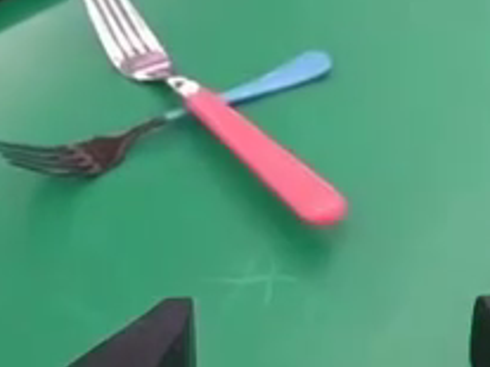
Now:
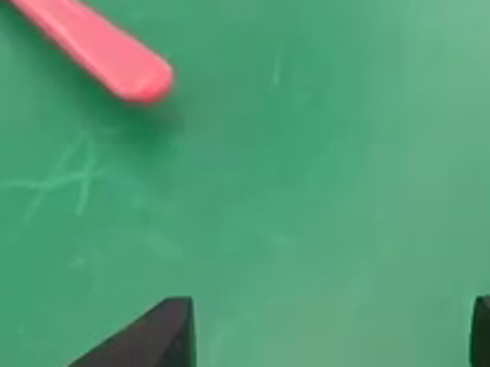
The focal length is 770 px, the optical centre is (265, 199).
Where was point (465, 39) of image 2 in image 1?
out of view
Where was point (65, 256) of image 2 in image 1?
[256, 342]
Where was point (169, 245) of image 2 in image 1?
[337, 341]
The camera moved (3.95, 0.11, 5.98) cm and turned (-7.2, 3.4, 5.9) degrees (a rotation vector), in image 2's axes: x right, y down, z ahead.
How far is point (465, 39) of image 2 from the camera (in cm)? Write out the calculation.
Match in image 1: out of view, so can't triangulate
Depth by eye ≈ 28.0 cm
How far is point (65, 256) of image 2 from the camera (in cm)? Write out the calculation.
Match in image 1: (256, 342)
Lens distortion: small
With the camera's turn undone = (256, 342) rotated by (7.2, -3.4, -5.9) degrees = (220, 246)
Parallax in x = 220 − 65 = 155 px
Pixels from centre = 220 − 265 = -45 px
Depth = (focal length × move right − pixels from centre × move ahead) ÷ parallax = (770 × 3.95 − (-45) × 5.98) ÷ 155 = (3041.5 − (-269.1)) ÷ 155 = 3310.6 ÷ 155 = 21.4 cm
